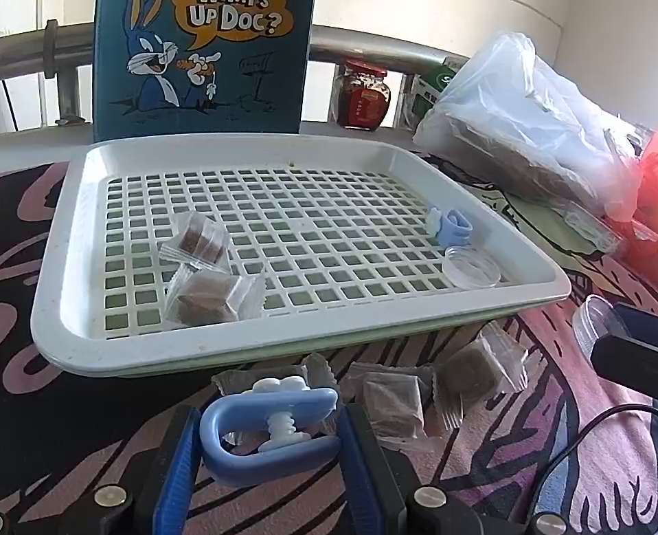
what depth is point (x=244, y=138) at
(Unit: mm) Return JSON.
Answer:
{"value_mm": 355}
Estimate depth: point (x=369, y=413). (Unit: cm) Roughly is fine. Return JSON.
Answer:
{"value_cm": 16}
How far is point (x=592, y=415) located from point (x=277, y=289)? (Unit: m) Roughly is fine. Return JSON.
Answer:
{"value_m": 0.20}
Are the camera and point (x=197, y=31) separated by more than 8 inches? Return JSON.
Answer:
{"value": true}
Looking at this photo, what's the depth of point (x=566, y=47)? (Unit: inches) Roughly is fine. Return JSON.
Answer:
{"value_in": 79}
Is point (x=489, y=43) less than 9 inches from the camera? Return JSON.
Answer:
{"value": false}
